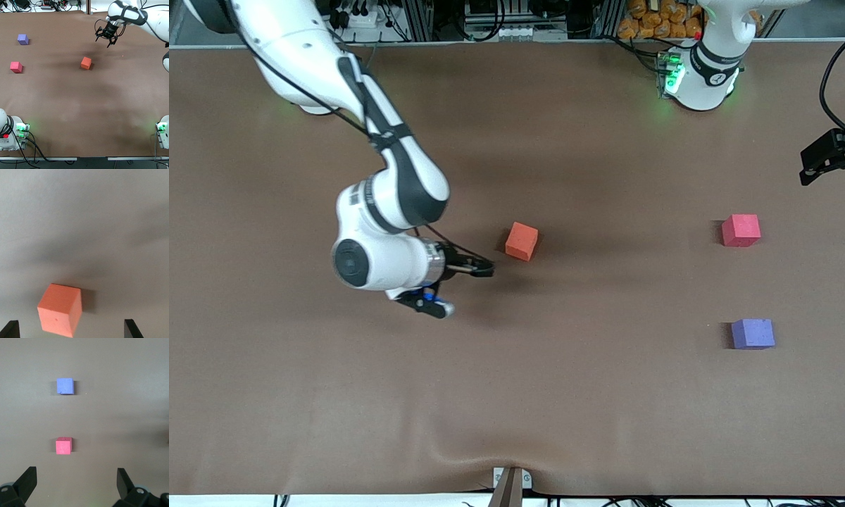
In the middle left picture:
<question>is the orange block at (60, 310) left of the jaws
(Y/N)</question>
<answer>Y</answer>
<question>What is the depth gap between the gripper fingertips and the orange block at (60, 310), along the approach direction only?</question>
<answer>4.9 inches</answer>
